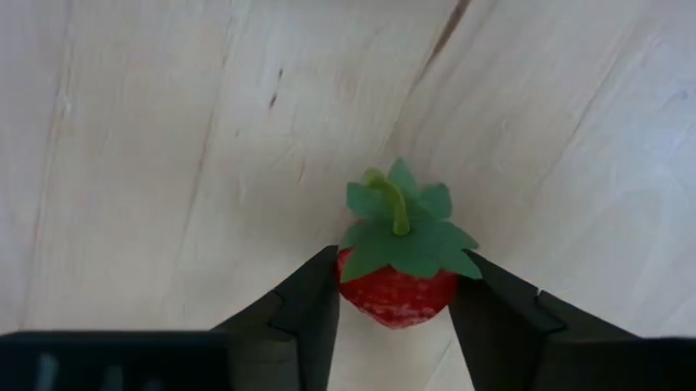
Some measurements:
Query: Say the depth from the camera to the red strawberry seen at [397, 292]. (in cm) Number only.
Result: 8.3
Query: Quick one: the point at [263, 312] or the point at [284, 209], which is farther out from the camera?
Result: point at [284, 209]
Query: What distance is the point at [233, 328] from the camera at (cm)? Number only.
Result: 5.8
